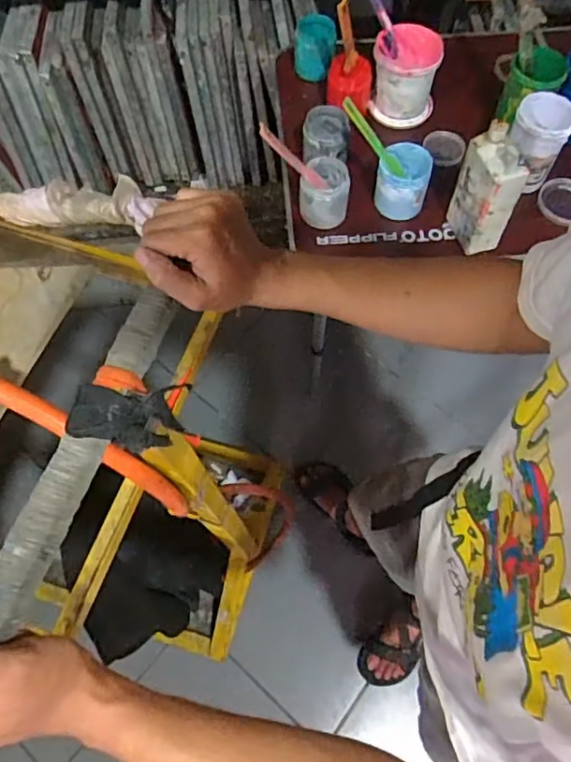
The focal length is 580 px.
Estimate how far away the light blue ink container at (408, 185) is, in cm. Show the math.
Edge pixels: (402, 142), (402, 222)
True span ≈ 14.2 cm
Apparent span = 222 - 142 = 80 px
Distance = focal length * true span / apparent span = 580 * 14.2 / 80 = 103.0 cm
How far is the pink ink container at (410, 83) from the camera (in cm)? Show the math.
Edge pixels: (415, 24), (393, 129)
True span ≈ 21.2 cm
Apparent span = sqrt((415 - 393)^2 + (129 - 24)^2) = 107 px
Distance = focal length * true span / apparent span = 580 * 21.2 / 107 = 114.9 cm
